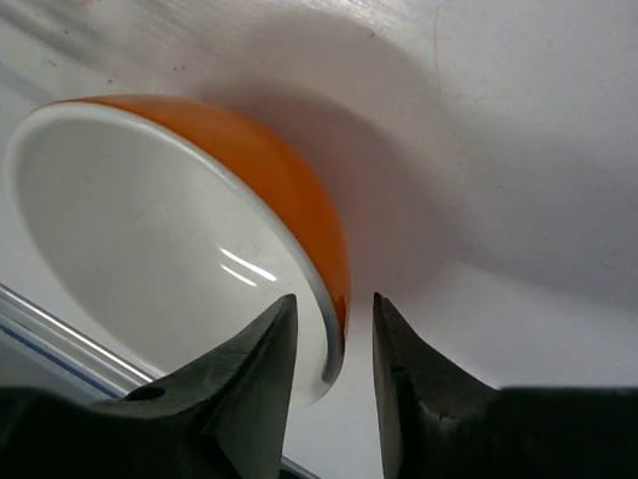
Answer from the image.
Tell me how far into the scene point (357, 304) sits, measured from the camera. A rough figure will do. Say it as you would aloud.
two hundred one millimetres
How far is it from point (327, 262) over to point (210, 193)? A rough figure will do. Say it as you would aloud.
eighty-one millimetres
How far does the camera sit from point (600, 295)? A rough figure will do. Say it as you would aloud.
one hundred forty-seven millimetres
Is the camera closer to point (474, 361) than to point (379, 45)?
no
